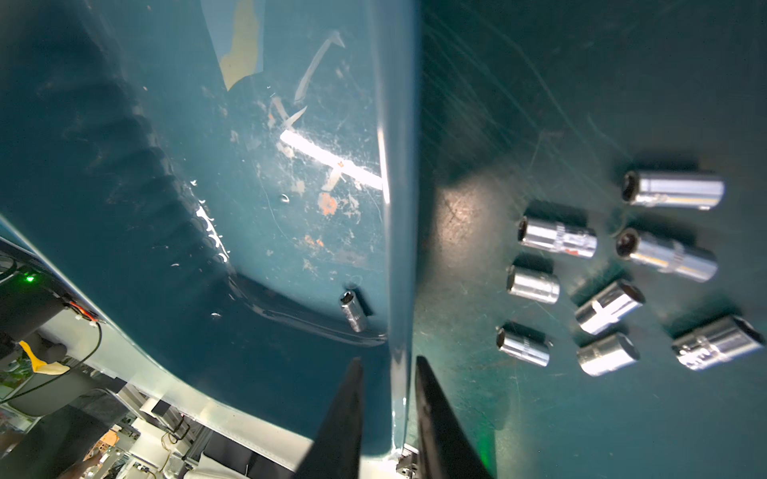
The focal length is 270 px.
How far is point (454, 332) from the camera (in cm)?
17.2
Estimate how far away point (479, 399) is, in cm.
21.2
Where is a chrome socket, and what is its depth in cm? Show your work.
Position in the image: (667, 255)
Edges: (662, 272), (671, 239)
Span in the image = √((671 − 662)² + (272 − 239)²) = 34 px
Actual span ≈ 1.2 cm
Distance from the camera = focal length × actual span ÷ span in the image = 270 × 1.2 ÷ 34 = 9.5 cm
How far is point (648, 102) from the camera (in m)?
0.081
